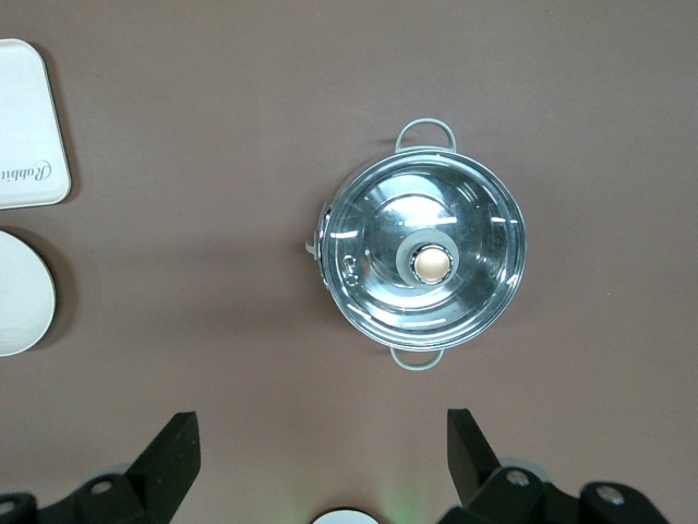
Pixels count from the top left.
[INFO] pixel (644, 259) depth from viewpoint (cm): 62.5
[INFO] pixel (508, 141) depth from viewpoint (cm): 59.3
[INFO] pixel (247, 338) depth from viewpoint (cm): 64.9
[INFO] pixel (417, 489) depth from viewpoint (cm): 70.2
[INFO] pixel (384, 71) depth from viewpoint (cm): 57.5
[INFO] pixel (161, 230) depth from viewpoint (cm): 61.8
